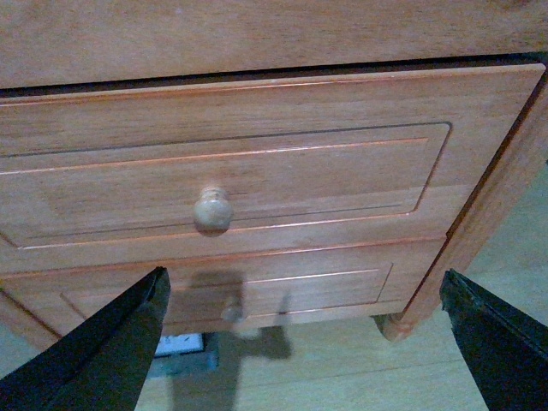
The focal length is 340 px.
Camera view: the drawer at [368, 157] left or right of the gripper?
right

how far in front of the tool tip is the drawer at [368, 157], along the approach
117 mm

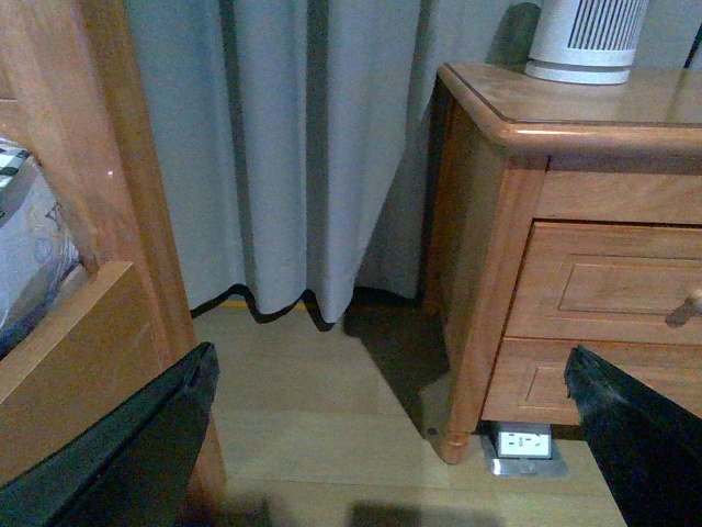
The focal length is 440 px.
Camera view: the drawer at [596, 282] left or right of the gripper?
right

how far in front of the tool tip is the drawer at [596, 282], along the approach
306 mm

